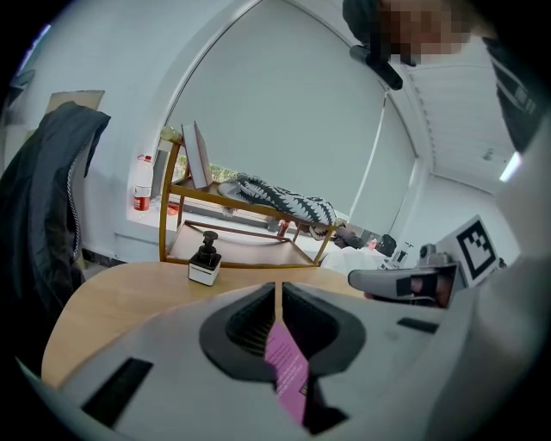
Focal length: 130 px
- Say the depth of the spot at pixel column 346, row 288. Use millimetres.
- 496 mm
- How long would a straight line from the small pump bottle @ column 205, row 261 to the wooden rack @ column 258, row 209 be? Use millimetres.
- 201 mm
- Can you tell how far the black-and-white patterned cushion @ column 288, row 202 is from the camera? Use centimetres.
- 39.5 cm
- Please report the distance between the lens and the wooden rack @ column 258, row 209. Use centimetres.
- 37.8 cm
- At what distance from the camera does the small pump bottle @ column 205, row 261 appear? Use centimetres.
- 28.2 cm
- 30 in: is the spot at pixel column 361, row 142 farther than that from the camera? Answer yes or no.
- Yes
